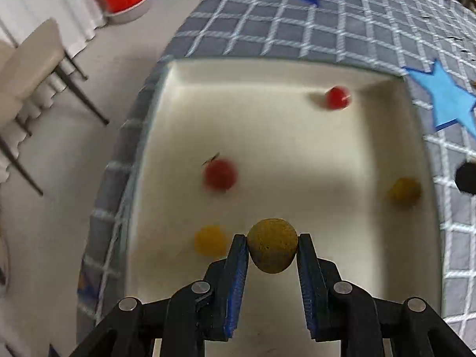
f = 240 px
1. Any idea how far the rough brownish-yellow round fruit located at (273, 239) is from the yellow fruit located at (210, 239)? (in cm) Reply in plain English.
Looks like 5.4 cm.
2. Check whether the width of the rough brownish-yellow round fruit located at (273, 239) is under 1.3 cm. Return a boolean.
False
